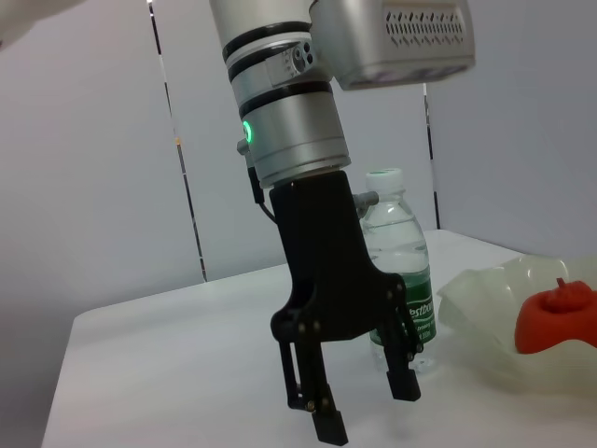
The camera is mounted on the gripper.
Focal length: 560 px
Which is nearest the camera out of the point at 143,349 and the point at 400,206? point at 400,206
Compute the norm of the vector from the point at 26,265 to the point at 562,422. Use centimeters. Digits only. 73.8
depth from camera for the point at 424,380
Use centimeters. Digits only. 49.4
how far the point at 424,380 from the point at 143,349
Use centimeters. Digits only. 33.7
